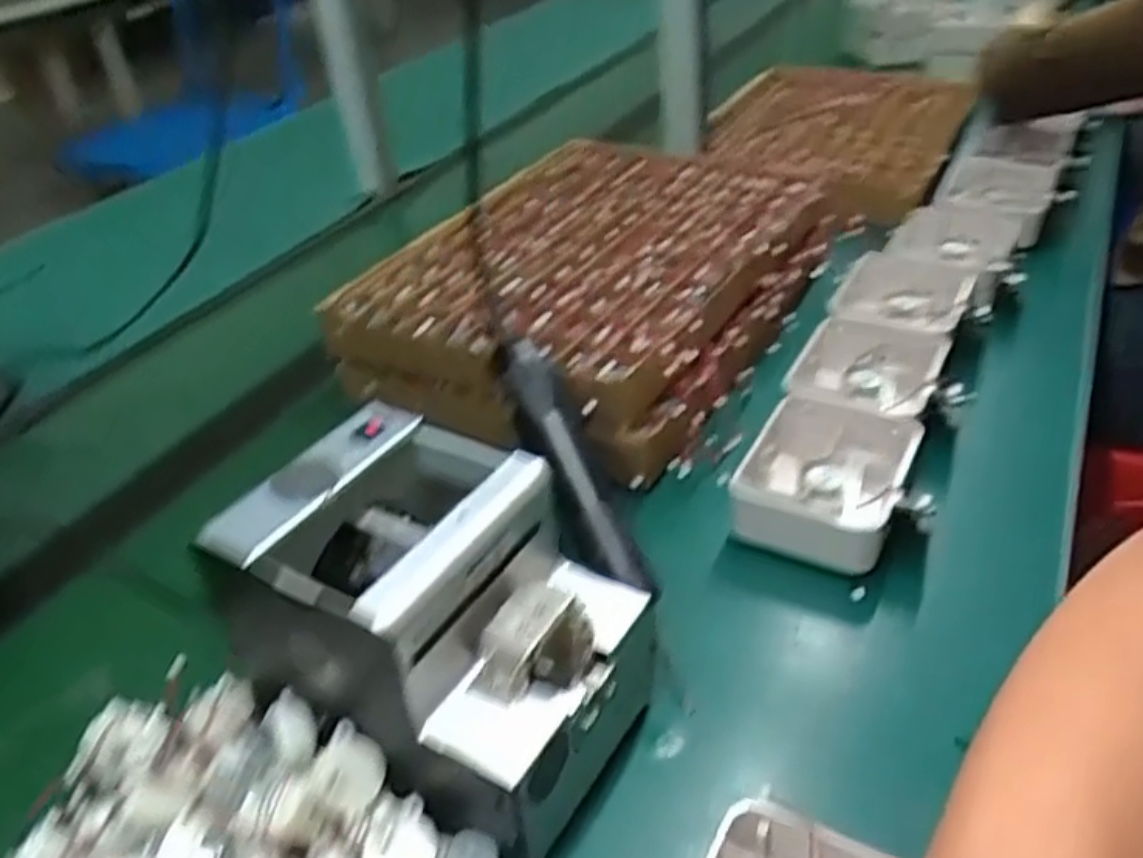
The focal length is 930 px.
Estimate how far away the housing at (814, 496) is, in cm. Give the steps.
Opposite edges: (844, 405), (793, 559)
Physical span ~ 11.0 cm
Apparent span = sqrt((844 - 793)**2 + (559 - 405)**2) = 162 px
Distance from the camera = focal length * physical span / apparent span = 930 * 11.0 / 162 = 63.1 cm
